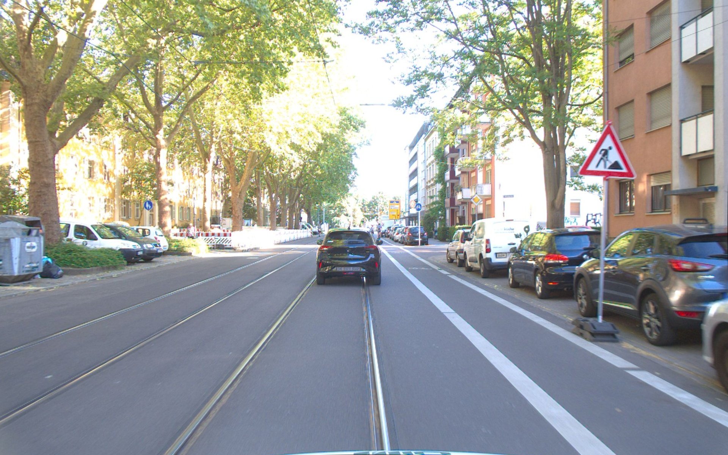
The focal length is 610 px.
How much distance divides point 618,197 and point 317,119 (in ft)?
81.2

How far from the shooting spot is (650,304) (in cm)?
856

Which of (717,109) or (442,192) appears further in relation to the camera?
(442,192)

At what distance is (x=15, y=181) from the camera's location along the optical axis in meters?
36.3

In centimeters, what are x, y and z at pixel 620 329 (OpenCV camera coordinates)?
(377, 152, 922)

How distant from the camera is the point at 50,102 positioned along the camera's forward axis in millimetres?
21245

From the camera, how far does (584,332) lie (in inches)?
353

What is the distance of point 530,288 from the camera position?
50.2 feet

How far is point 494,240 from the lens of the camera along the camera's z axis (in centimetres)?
1878

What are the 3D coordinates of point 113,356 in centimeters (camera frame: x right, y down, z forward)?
(-306, 151, 733)

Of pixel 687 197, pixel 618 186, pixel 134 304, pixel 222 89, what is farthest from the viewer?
pixel 222 89

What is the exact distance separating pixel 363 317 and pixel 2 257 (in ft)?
36.6

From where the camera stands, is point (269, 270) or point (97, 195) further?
point (97, 195)

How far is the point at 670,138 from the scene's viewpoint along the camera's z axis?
833 inches

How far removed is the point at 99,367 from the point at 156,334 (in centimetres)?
206

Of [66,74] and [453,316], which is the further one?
[66,74]

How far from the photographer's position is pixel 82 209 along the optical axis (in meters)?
48.8

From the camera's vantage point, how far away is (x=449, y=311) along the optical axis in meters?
10.9

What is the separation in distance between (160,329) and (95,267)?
12714 mm

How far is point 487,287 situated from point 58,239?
14.9 m

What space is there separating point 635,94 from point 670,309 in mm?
18122

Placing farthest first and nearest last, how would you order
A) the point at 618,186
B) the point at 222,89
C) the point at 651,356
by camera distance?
the point at 222,89 > the point at 618,186 > the point at 651,356

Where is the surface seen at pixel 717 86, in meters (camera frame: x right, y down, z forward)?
(10.20, -3.85, 17.97)
